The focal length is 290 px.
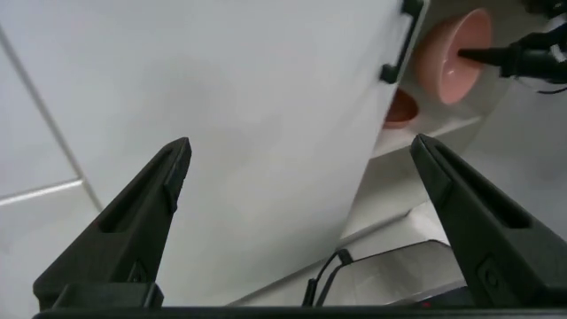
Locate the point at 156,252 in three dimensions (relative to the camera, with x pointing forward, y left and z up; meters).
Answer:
(0.090, 0.039, -0.028)

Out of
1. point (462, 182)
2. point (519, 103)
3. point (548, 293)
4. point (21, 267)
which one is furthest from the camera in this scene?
point (519, 103)

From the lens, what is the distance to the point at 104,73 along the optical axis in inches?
8.31

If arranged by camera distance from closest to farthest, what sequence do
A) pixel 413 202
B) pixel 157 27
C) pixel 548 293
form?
pixel 548 293 < pixel 157 27 < pixel 413 202

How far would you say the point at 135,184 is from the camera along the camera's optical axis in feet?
0.31

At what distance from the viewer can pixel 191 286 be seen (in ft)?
1.55

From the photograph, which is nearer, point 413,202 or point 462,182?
point 462,182

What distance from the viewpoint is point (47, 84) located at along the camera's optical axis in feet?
0.65

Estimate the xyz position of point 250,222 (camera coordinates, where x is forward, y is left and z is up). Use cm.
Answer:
(43.0, 4.5, -8.9)

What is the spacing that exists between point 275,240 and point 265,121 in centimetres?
26.2

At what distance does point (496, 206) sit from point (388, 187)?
71.9 cm

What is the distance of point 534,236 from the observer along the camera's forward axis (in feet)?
0.25

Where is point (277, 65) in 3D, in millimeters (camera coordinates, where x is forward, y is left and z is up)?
(277, 2, 94)

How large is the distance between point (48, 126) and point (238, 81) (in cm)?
15.4

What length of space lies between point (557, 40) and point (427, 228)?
20.45 inches

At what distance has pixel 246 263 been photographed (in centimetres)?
51.3

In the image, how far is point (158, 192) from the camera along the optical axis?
0.09 meters

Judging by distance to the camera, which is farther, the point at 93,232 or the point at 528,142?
the point at 528,142

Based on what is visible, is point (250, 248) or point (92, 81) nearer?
point (92, 81)

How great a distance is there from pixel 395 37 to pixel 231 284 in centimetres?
48.4

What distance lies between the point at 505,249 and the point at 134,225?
0.10 m

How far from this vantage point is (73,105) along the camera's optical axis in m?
0.22

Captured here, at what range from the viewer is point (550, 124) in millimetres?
551
